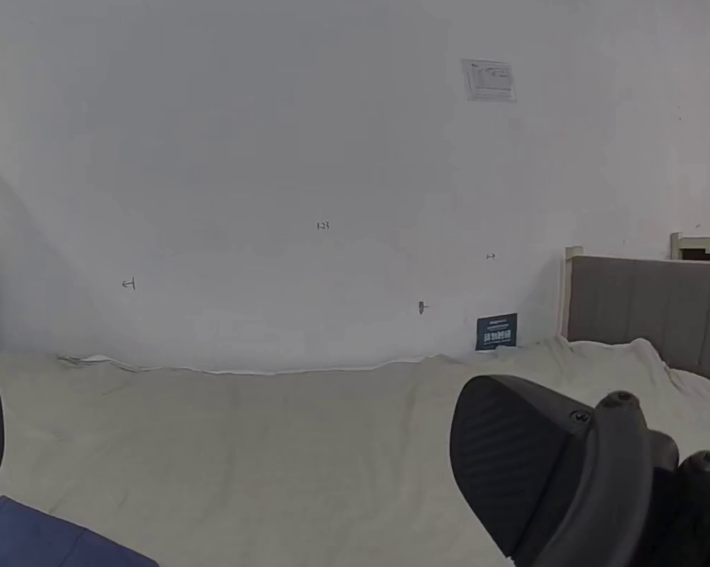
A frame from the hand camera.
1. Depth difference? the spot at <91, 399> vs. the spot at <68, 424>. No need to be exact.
Roughly 142 mm farther from the camera.
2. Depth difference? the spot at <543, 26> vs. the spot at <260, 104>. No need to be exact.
Roughly 199 mm farther from the camera.
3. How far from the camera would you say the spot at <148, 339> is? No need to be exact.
1205 mm.
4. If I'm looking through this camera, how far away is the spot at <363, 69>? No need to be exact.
1241 mm or so.
